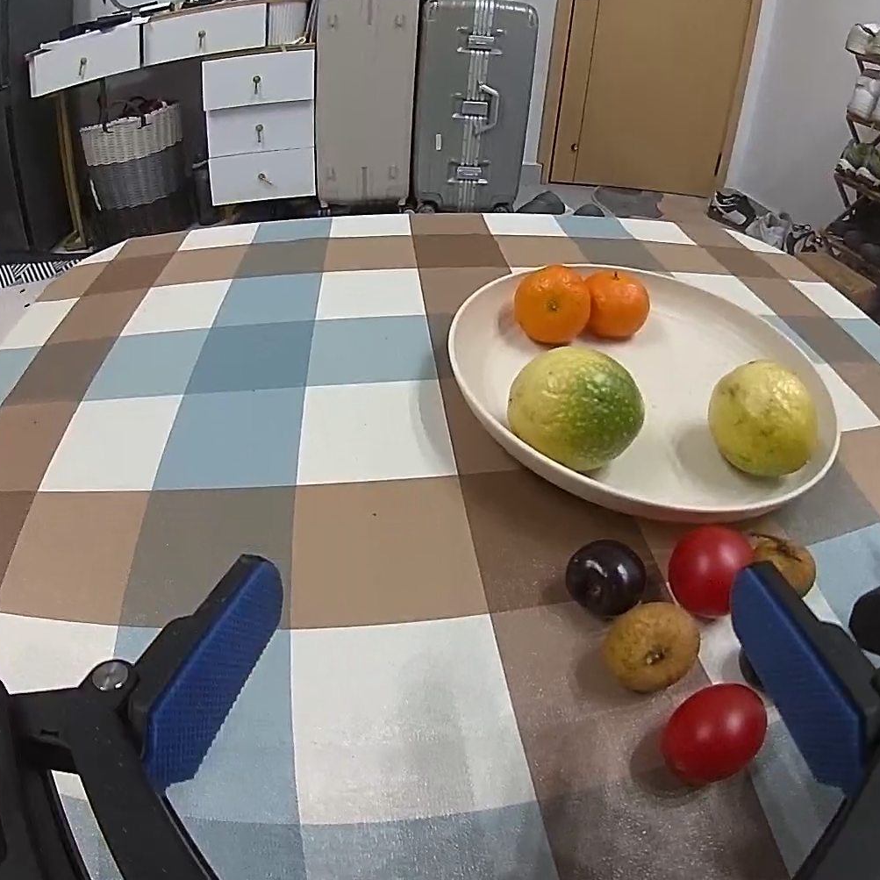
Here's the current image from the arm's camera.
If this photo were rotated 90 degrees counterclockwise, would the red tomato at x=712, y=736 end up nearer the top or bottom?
Top.

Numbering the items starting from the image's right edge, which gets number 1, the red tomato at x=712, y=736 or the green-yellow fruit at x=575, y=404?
The red tomato.

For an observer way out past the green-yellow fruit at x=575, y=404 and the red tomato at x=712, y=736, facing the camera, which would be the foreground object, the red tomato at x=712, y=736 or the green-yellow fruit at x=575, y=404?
The green-yellow fruit.

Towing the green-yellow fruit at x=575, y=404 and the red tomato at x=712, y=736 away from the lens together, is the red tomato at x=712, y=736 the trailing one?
Yes.

